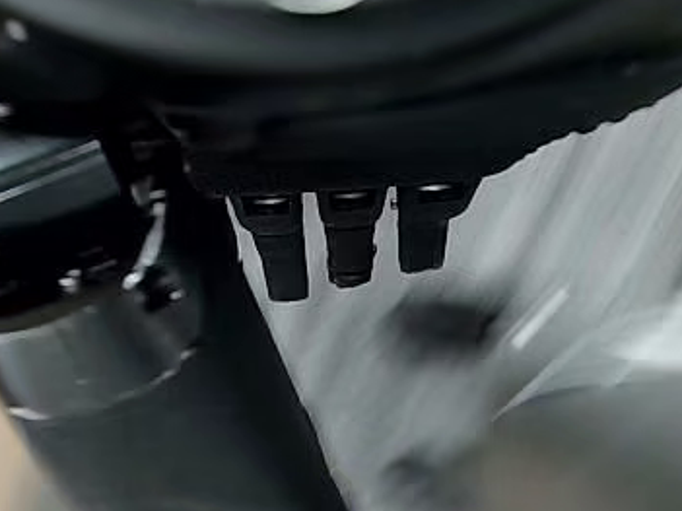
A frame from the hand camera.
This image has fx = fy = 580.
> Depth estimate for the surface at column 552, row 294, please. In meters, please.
0.576 meters.
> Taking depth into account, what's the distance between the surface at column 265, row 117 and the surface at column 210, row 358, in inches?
1.0 inches.
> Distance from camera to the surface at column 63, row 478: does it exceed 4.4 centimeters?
Yes.
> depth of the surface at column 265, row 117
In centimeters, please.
5.7 centimeters.
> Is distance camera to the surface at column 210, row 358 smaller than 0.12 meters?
Yes.
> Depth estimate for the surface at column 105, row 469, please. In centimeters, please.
6.0 centimeters.
